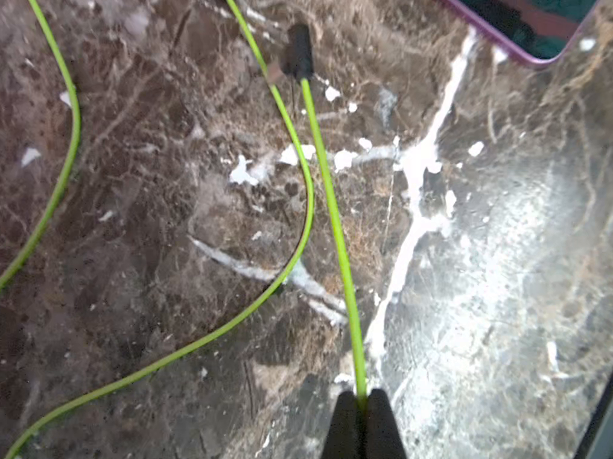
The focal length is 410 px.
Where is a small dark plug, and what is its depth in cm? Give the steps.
Pixel: (298, 53)
Edges: (298, 22), (298, 80)
Apparent size = 80 - 22 = 58 px
Real size ≈ 2.3 cm
Depth = focal length · real size / apparent size = 410 · 2.3 / 58 = 16.3 cm
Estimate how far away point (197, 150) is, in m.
0.171
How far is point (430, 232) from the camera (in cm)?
17.2
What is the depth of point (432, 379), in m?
0.168
